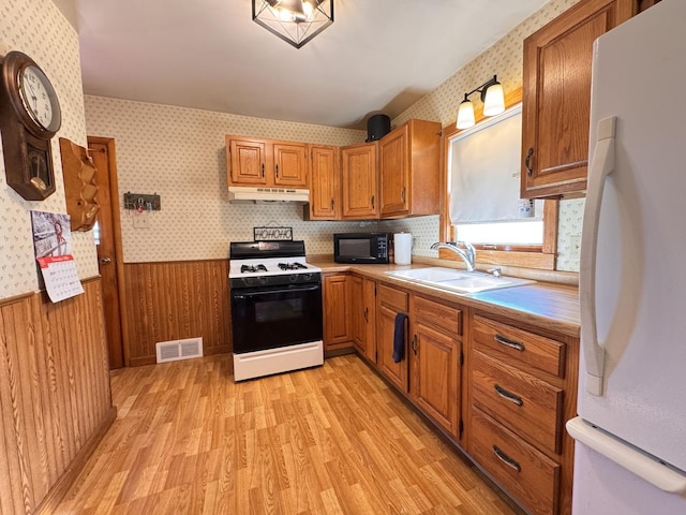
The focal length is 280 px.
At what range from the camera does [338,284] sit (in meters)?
2.71

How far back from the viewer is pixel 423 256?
107 inches

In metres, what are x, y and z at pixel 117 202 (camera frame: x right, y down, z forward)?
(-2.07, -0.51, 2.59)

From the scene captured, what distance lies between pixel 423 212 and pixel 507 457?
1785 mm

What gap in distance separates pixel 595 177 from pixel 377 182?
2.26 metres

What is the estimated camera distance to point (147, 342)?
275cm

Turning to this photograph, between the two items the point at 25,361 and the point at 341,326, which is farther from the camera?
the point at 341,326

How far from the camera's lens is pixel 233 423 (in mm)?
1850

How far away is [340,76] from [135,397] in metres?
2.97

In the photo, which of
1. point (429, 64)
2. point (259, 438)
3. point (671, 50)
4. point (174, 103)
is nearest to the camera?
point (671, 50)

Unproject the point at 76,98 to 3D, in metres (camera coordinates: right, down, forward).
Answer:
(-1.58, -0.94, 1.67)

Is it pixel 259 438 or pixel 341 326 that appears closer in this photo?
pixel 259 438

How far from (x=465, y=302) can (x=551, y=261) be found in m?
0.68

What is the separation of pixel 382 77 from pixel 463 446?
2.58 m

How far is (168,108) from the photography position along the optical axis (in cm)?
272

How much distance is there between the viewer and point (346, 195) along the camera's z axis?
3.01 meters

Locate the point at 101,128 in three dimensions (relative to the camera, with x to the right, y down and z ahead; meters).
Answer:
(-2.18, -1.17, 2.55)

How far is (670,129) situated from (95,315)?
2.59 metres

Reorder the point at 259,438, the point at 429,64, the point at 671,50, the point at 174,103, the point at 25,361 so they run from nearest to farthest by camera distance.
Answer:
1. the point at 671,50
2. the point at 25,361
3. the point at 259,438
4. the point at 429,64
5. the point at 174,103

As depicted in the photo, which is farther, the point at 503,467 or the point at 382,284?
the point at 382,284

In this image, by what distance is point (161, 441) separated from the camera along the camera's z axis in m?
1.70

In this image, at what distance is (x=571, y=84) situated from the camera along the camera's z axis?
115 cm

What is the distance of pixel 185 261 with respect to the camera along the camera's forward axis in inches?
112
